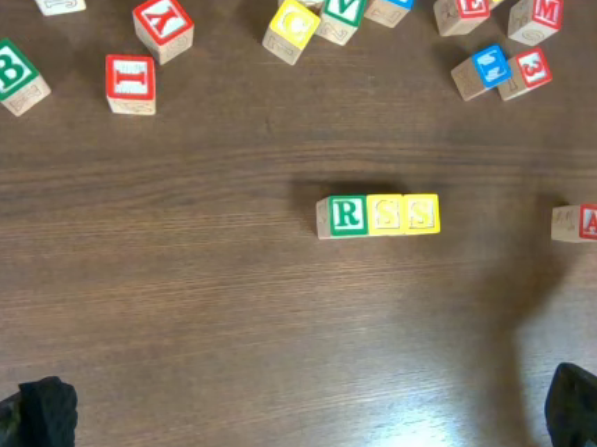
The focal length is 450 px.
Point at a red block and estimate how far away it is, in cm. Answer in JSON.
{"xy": [131, 82], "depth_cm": 30.1}
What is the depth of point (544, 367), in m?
0.411
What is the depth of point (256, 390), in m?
0.342
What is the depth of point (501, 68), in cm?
37.9
